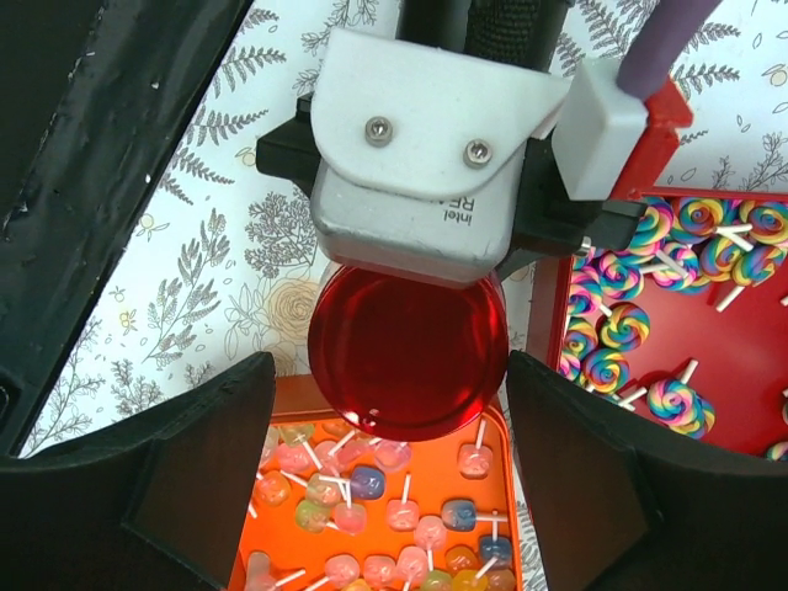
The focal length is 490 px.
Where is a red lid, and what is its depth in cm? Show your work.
Pixel: (409, 353)
Endpoints: (308, 348), (505, 365)
Span in the image = √((505 − 308)² + (365 − 348)²) = 198 px
Real span ≈ 6.0 cm
Distance = focal length × real span ÷ span in the image = 490 × 6.0 ÷ 198 = 14.8 cm
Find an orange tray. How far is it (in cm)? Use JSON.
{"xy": [293, 548], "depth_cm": 32.6}
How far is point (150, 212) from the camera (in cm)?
28.0
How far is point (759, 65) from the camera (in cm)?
23.6
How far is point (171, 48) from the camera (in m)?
0.26
